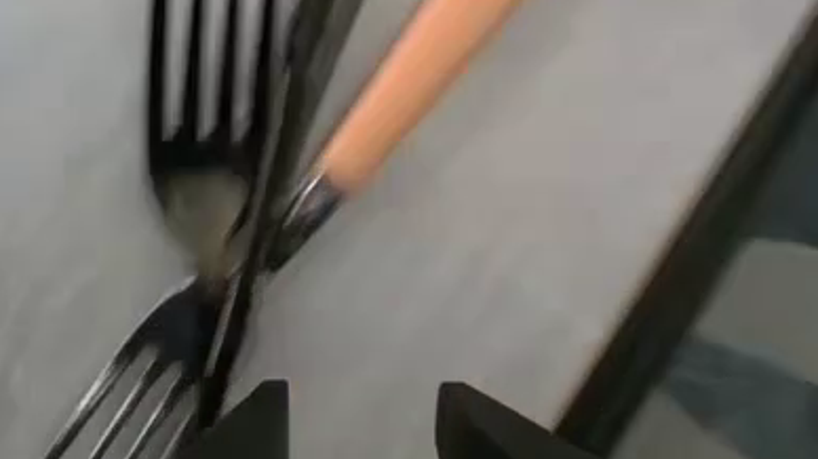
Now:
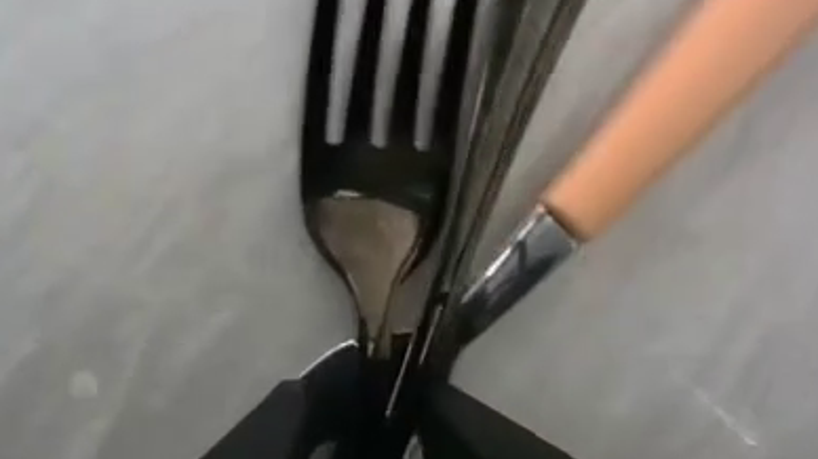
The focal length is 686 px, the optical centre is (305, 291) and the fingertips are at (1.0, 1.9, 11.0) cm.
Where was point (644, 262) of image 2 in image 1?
[402, 206]
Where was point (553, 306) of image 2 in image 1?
[335, 246]
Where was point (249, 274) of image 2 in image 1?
[105, 237]
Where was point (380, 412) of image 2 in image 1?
[209, 336]
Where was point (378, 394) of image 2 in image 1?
[212, 324]
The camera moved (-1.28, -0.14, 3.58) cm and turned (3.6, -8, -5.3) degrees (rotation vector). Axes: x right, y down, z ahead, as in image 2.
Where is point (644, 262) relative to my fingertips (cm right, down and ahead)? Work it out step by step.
In image 1: (402, 206)
Lens distortion: small
Without the rotation = (402, 206) rotated by (-3.6, 8, 5.3) degrees = (507, 262)
Disparity in x = 507 − 644 = -137 px
Pixels from centre = 507 − 305 = 202 px
Depth = (focal length × move right − pixels from centre × move ahead) / disparity = (686 × (-1.28) − 202 × 3.58) / (-137) = (-878.08 − 723.16) / (-137) = -1601.24 / (-137) = 11.7 cm
Right of the camera = (x − centre x) × depth / focal length = (644 − 305) × 11.7 / 686 = 5.8 cm
Down from the camera = (y − centre y) × depth / focal length = (262 − 291) × 11.7 / 686 = -0.5 cm
Offset = (right, down, depth) − fingertips = (5.8, -0.5, 11.7) − (1.0, 1.9, 11.0) = (4.8, -2.4, 0.7) cm
If I closed now, would that point be between the fingertips? no
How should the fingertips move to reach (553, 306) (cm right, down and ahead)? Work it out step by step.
In image 1: (335, 246)
Lens distortion: small
Without the rotation = (335, 246) rotated by (-3.6, 8, 5.3) degrees = (434, 296)
Disparity in x = 434 − 553 = -119 px
Pixels from centre = 434 − 305 = 129 px
Depth = (focal length × move right − pixels from centre × move ahead) / disparity = (686 × (-1.28) − 129 × 3.58) / (-119) = (-878.08 − 461.82) / (-119) = -1339.9 / (-119) = 11.3 cm
Right of the camera = (x − centre x) × depth / focal length = (553 − 305) × 11.3 / 686 = 4.1 cm
Down from the camera = (y − centre y) × depth / focal length = (306 − 291) × 11.3 / 686 = 0.2 cm
Offset = (right, down, depth) − fingertips = (4.1, 0.2, 11.3) − (1.0, 1.9, 11.0) = (3.1, -1.7, 0.3) cm
If I closed now, would that point be between the fingertips? maybe
